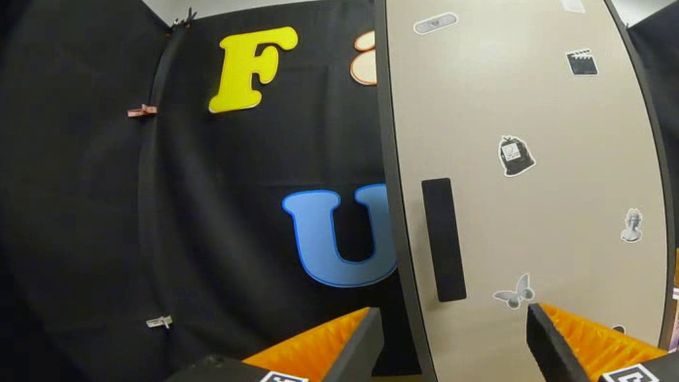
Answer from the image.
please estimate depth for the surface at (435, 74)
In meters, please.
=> 0.336 m or so.
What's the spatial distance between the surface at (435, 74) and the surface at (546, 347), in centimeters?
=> The distance is about 34.1 cm.
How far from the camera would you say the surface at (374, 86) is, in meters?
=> 0.883 m or so.
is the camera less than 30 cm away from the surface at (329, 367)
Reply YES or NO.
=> YES
